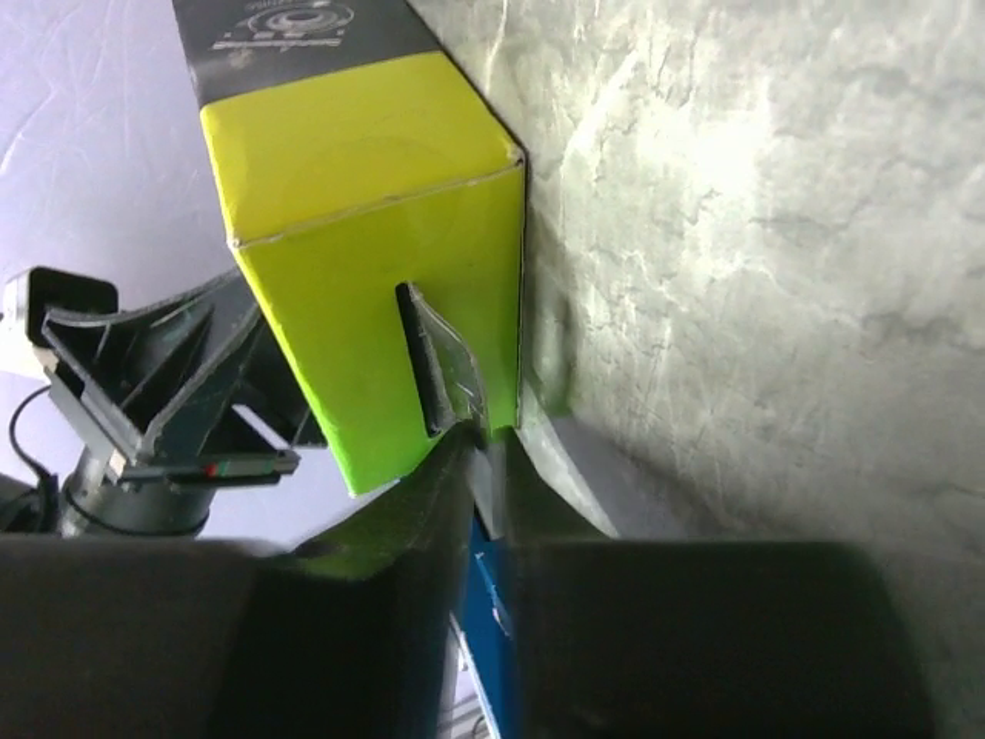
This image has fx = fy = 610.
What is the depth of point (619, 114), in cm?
7.8
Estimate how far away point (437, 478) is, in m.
0.107
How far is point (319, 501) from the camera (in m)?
0.479
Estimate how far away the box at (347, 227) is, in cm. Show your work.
Real size ≈ 5.3 cm
Endpoints: (234, 254), (524, 186)
Size in pixels = sqrt((524 - 234)^2 + (254 - 186)^2) = 298 px
Depth = focal length * real size / size in pixels = 610 * 5.3 / 298 = 10.8 cm
